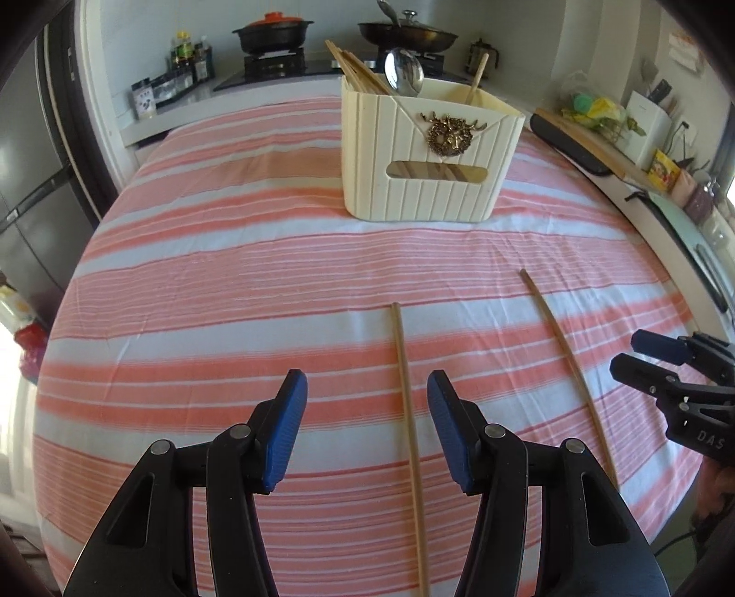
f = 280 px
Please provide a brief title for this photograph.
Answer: Robot gripper in a kitchen
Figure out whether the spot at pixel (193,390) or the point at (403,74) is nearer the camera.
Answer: spot at pixel (193,390)
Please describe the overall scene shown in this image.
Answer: A black gripper with blue pads on its jaws is positioned over a table covered with a striped cloth, on which two thin sticks lie separately. A cream container holding utensils stands towards the back of the table, and part of another gripper is visible at the right. Behind the table is a kitchen counter with cookware on a stove and assorted bottles.
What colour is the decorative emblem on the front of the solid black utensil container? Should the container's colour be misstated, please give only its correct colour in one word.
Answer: Cream
